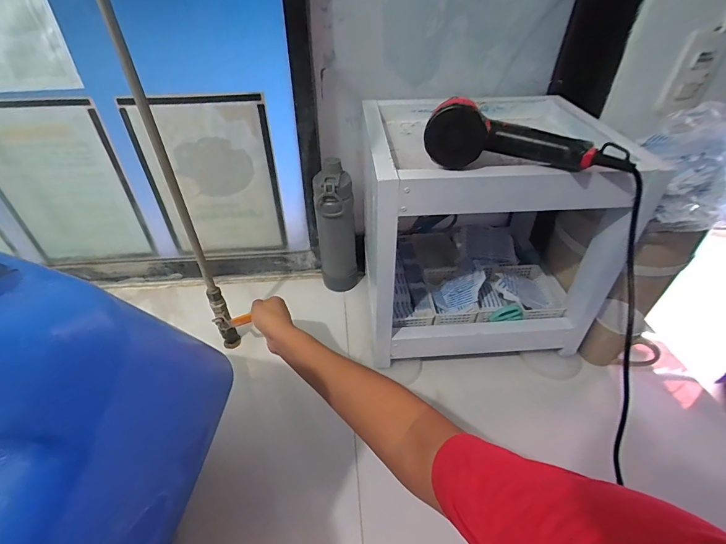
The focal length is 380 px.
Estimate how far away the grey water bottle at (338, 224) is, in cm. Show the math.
Edge pixels: (330, 157), (340, 292)
True span: about 26.1 cm
Span in the image = sqrt((340 - 330)^2 + (292 - 157)^2) = 135 px
Distance from the camera = focal length * true span / span in the image = 380 * 26.1 / 135 = 73.5 cm
